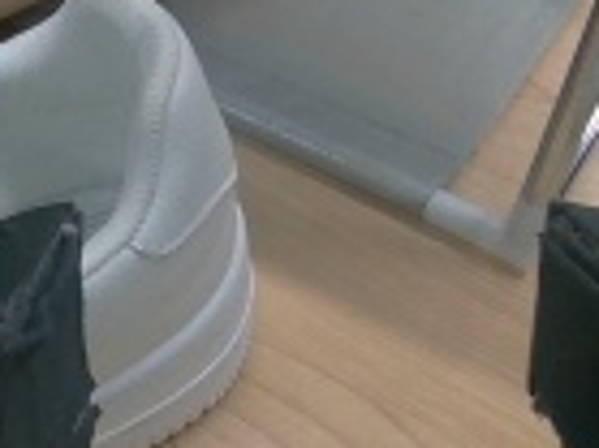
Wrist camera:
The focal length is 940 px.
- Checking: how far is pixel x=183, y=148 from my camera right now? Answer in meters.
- 0.191 meters.
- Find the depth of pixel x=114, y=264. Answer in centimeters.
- 18.5 centimeters.
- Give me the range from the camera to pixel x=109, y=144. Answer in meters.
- 0.228 meters.
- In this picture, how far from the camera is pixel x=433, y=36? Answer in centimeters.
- 35.7 centimeters.
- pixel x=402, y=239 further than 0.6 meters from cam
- No.
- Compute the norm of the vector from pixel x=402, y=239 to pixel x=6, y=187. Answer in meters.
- 0.120 meters.
